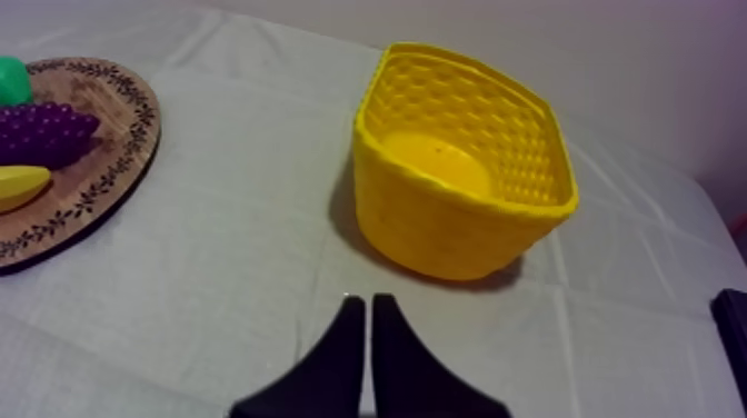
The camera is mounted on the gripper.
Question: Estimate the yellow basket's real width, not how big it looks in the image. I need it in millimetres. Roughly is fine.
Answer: 158

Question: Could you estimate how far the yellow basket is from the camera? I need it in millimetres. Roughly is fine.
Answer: 271

